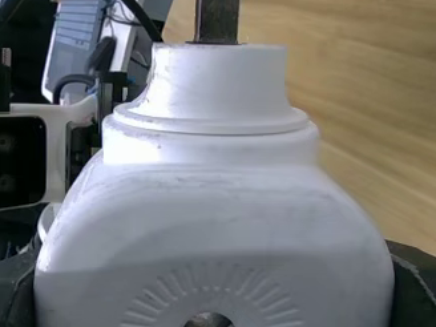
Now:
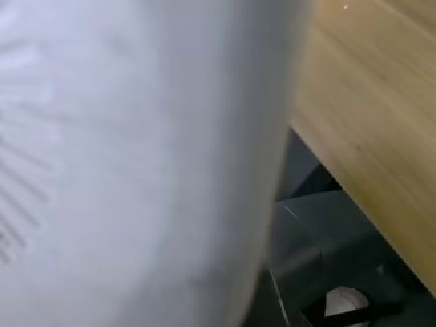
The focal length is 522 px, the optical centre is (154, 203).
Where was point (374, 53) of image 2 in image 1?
hidden
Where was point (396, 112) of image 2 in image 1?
hidden
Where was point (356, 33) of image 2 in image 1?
hidden
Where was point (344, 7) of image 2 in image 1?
hidden
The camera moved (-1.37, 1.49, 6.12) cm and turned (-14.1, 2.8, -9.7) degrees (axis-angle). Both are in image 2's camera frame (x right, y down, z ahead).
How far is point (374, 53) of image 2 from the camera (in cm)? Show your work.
Same point in image 1: hidden, so can't triangulate
Estimated depth ≈ 32.8 cm
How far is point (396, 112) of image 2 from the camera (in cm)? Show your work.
Same point in image 1: hidden, so can't triangulate
Estimated depth ≈ 30.9 cm
